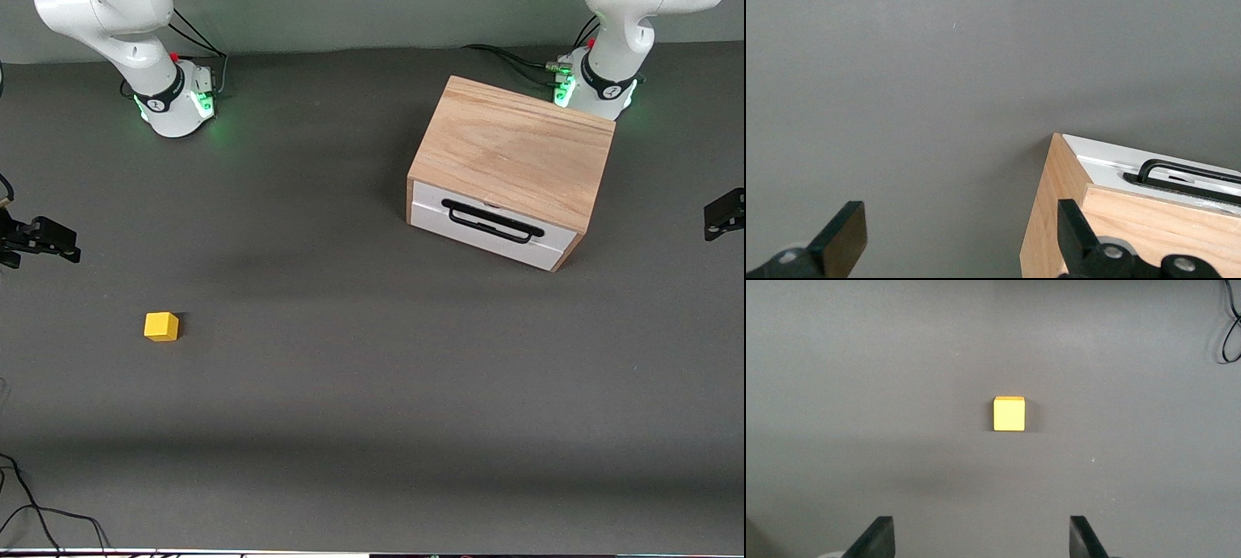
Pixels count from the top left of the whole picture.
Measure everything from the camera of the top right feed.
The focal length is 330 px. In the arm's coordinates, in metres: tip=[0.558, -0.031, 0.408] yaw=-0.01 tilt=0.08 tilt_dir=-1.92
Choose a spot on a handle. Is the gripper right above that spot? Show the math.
Handle: at (1192, 169)
Going straight down, the gripper lands at: (984, 92)
Gap right in the picture ~ 0.274 m
Gap up in the picture ~ -0.081 m
Picture right, in the arm's axes = (cos(yaw), sin(yaw)) = (cos(-0.01), sin(-0.01)) = (1.000, -0.010)
Picture up, in the arm's axes = (-sin(yaw), cos(yaw)) = (0.010, 1.000)
Move = gap right * picture right + gap up * picture up = 0.274 * (1.000, -0.010) + (-0.081) * (0.010, 1.000) = (0.273, -0.084) m
New position = tip + move = (0.558, -0.031) + (0.273, -0.084) = (0.831, -0.115) m
Distance to move = sqrt(0.273**2 + (-0.084)**2) = 0.286 m
Lined up (within 0.02 m)? 0.286 >= 0.02, so no
